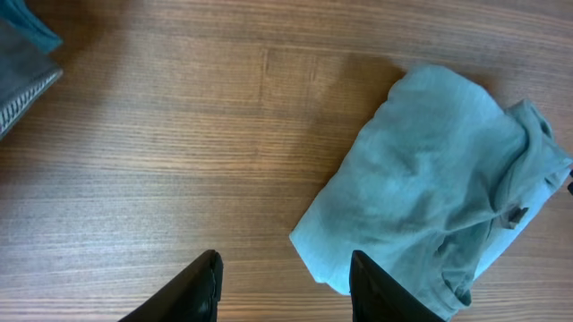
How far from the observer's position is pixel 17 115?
0.161 meters

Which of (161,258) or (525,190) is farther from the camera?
(161,258)

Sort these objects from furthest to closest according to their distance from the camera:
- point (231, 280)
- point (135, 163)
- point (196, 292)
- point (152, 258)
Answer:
point (231, 280), point (152, 258), point (135, 163), point (196, 292)

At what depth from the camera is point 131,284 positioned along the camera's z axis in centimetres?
25.5

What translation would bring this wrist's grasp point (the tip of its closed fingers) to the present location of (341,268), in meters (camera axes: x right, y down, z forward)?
(0.041, 0.045, 0.119)

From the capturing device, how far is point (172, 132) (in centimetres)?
21.6

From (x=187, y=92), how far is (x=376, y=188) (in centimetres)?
15.2

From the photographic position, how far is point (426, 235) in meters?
0.224

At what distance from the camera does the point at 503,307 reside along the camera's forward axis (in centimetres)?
35.0

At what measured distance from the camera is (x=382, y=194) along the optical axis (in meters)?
0.208

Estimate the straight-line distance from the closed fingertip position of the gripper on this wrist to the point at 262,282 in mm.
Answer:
200

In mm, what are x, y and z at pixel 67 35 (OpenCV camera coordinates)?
(-142, -82, 185)

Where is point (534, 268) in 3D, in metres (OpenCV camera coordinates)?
(0.290, 0.125, 0.336)

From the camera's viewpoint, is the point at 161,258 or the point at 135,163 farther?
the point at 161,258

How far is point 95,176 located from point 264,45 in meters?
0.160

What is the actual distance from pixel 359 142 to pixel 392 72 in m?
0.064

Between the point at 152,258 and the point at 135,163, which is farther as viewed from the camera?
the point at 152,258

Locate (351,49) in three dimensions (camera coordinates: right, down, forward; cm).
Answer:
(4.8, -8.5, 21.8)

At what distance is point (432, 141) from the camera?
0.201 m

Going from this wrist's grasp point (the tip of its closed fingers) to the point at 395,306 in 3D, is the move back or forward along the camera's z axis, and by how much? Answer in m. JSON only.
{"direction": "back", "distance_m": 0.035}

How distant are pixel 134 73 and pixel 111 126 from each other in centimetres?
4.2

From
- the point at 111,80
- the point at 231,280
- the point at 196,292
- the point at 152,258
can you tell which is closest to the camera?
the point at 196,292

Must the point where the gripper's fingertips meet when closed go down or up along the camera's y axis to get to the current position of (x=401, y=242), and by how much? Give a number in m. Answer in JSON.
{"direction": "down", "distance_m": 0.027}

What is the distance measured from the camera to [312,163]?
24.4 cm

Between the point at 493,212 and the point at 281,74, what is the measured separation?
0.191m

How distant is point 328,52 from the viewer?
0.707 feet

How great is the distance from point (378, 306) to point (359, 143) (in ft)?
0.533
